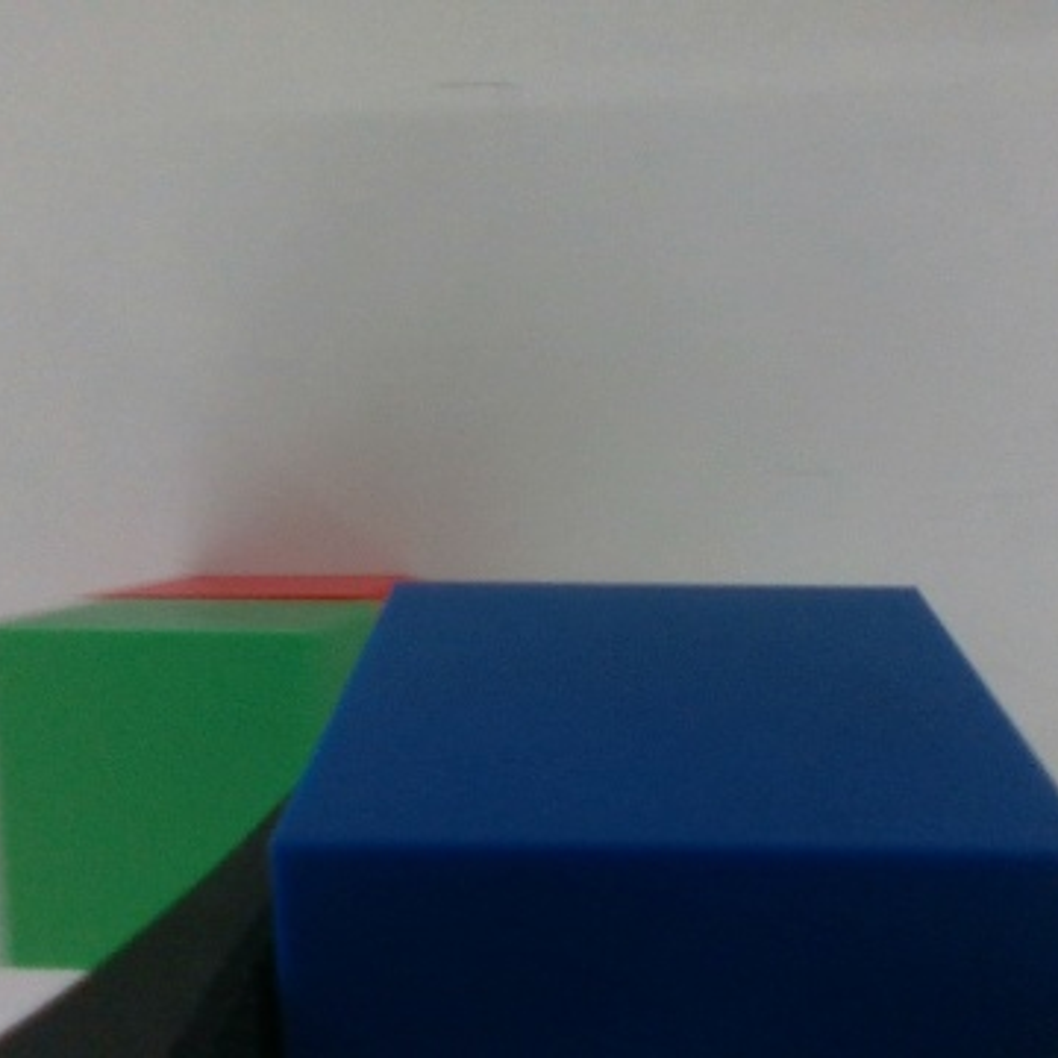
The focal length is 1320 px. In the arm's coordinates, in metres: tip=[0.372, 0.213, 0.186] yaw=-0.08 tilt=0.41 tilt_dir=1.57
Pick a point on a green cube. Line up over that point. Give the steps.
Green cube: at (154, 703)
Spot straight below the gripper: (644, 894)
Gap right in the picture ≈ -0.066 m
Gap up in the picture ≈ 0.013 m
Picture right, in the arm's axes = (cos(yaw), sin(yaw)) = (cos(-0.08), sin(-0.08)) = (0.997, -0.080)
Picture up, in the arm's axes = (-sin(yaw), cos(yaw)) = (0.080, 0.997)
Move = gap right · picture right + gap up · picture up = -0.066 · (0.997, -0.080) + 0.013 · (0.080, 0.997) = (-0.065, 0.018) m
New position = tip + move = (0.372, 0.213) + (-0.065, 0.018) = (0.307, 0.231) m
Distance to move = √((-0.065)² + 0.018²) = 0.067 m
Lined up before moving (within 0.02 m)? 0.067 ≥ 0.02, so no
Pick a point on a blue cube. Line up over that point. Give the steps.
Blue cube: at (683, 827)
Spot straight below the gripper: (644, 894)
Gap right in the picture ≈ 0.003 m
Gap up in the picture ≈ 0.009 m
Picture right, in the arm's axes = (cos(yaw), sin(yaw)) = (cos(-0.08), sin(-0.08)) = (0.997, -0.080)
Picture up, in the arm's axes = (-sin(yaw), cos(yaw)) = (0.080, 0.997)
Move = gap right · picture right + gap up · picture up = 0.003 · (0.997, -0.080) + 0.009 · (0.080, 0.997) = (0.004, 0.009) m
New position = tip + move = (0.372, 0.213) + (0.004, 0.009) = (0.376, 0.222) m
Distance to move = √(0.004² + 0.009²) = 0.010 m
Lined up before moving (within 0.02 m)? 0.010 < 0.02, so yes
